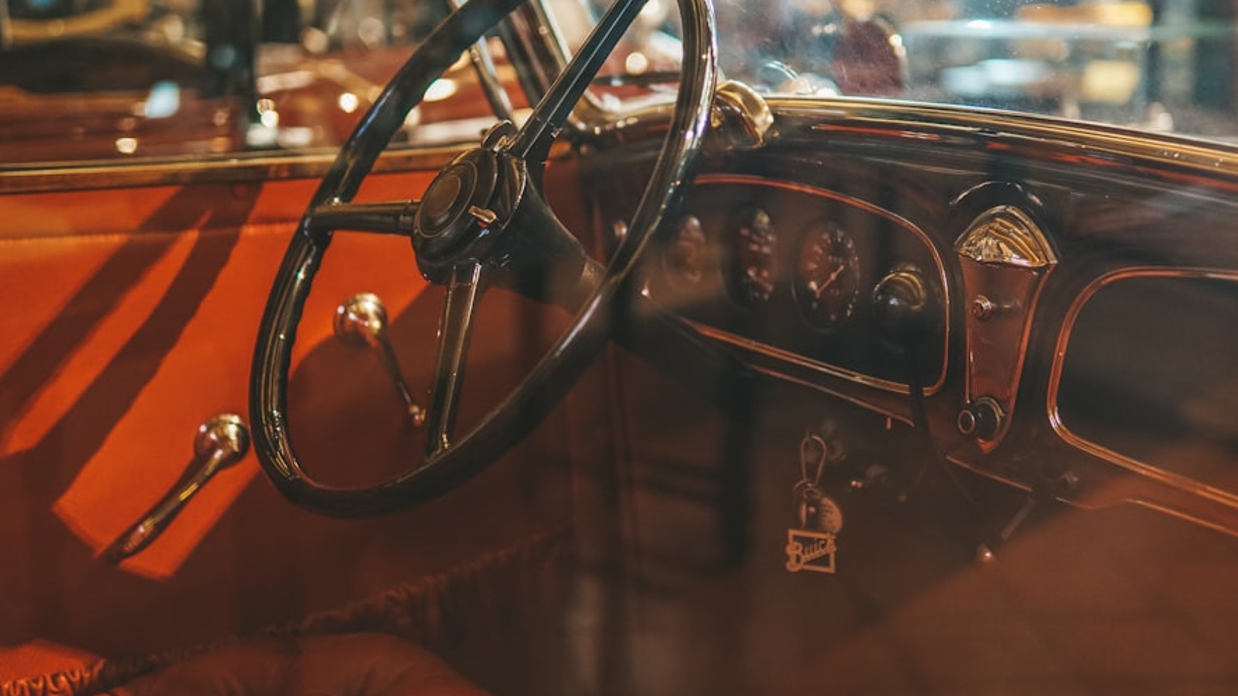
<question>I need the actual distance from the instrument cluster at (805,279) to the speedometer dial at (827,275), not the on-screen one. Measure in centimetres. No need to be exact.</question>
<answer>Around 3 centimetres.</answer>
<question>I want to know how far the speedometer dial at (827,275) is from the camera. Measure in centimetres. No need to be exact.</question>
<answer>Around 145 centimetres.</answer>
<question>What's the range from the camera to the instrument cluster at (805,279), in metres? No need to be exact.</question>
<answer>Around 1.47 metres.</answer>
